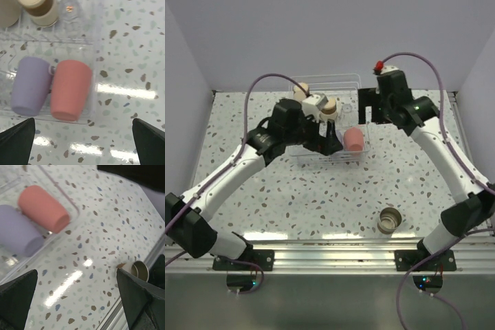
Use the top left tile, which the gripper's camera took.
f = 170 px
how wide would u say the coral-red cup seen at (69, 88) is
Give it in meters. Probably around 0.072m.
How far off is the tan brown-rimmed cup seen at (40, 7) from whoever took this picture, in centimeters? It's 33.3cm away.
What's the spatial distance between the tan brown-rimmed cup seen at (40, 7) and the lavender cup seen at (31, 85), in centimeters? roughly 15.7cm
